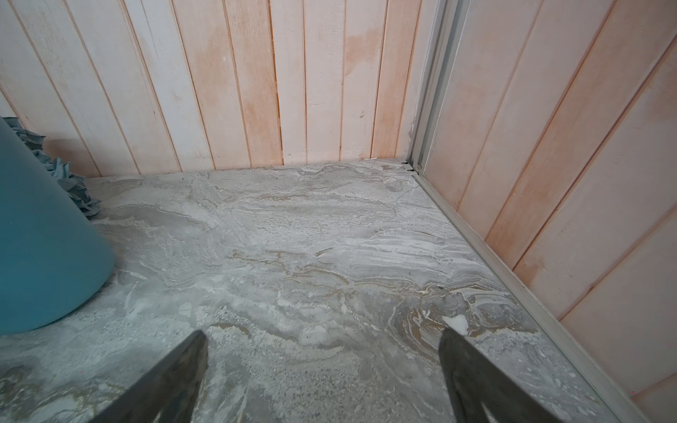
> How far away does the surface at (544, 242) sit from the point where this was shot? Answer in a sentence.
Seen from the camera, the surface at (544, 242) lies at a depth of 278 millimetres.
> How far away does the surface at (116, 163) sit from the point where this was shot? Answer in a sentence.
Seen from the camera, the surface at (116, 163) lies at a depth of 447 millimetres.
> How far away does the surface at (205, 63) sit from the point where this was shot? Answer in a sentence.
Seen from the camera, the surface at (205, 63) lies at a depth of 385 millimetres.
> How far away does the surface at (166, 406) sit from the point where this was shot? Answer in a sentence.
Seen from the camera, the surface at (166, 406) lies at a depth of 65 millimetres.
